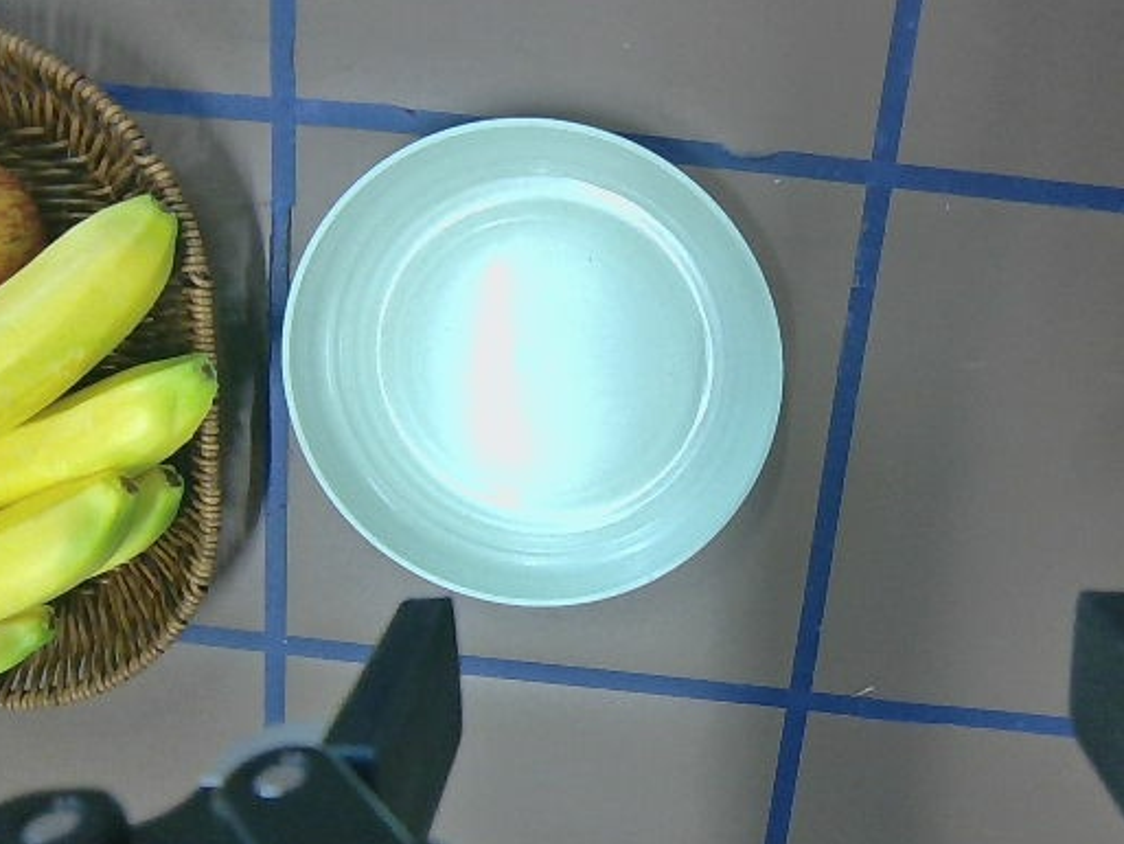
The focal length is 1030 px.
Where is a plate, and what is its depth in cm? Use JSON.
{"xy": [533, 367], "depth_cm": 42.2}
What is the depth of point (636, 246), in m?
0.408
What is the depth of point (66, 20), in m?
0.398
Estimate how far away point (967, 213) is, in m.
0.410
